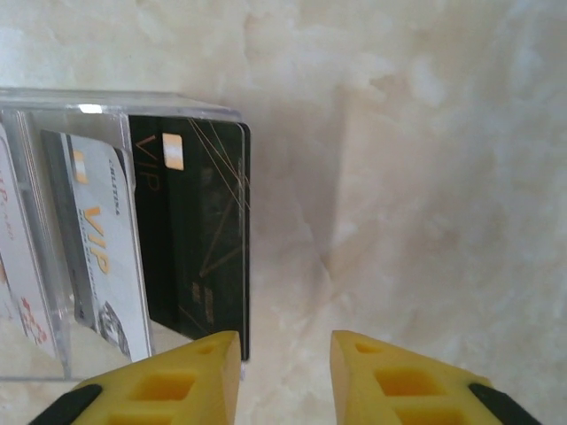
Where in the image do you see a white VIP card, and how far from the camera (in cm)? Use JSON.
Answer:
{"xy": [102, 238], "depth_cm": 12.2}

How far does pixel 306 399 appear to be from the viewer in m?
0.234

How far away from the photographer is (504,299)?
23.9cm

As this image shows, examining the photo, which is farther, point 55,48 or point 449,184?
point 449,184

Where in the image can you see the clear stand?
[53,102]

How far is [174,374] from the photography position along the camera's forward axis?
0.070m

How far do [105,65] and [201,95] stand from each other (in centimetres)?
4.0

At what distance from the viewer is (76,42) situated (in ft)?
0.452

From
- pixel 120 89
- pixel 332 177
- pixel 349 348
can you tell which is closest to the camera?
pixel 349 348

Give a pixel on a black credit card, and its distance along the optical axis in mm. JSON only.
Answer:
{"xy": [199, 238], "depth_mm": 118}

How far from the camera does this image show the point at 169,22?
0.142 meters

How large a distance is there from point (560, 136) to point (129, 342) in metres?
0.250

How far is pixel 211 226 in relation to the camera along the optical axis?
11.4 cm

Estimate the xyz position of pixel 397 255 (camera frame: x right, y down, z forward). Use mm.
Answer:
(68, 23, 207)

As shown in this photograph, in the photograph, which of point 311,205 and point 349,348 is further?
point 311,205

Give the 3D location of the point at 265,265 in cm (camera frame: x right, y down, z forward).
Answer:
(-1.0, 2.7, 19.1)

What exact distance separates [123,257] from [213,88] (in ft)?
0.272

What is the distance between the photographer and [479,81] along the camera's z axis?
0.179 meters

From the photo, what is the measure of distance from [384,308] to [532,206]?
0.112 m

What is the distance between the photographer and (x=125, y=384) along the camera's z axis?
0.064m
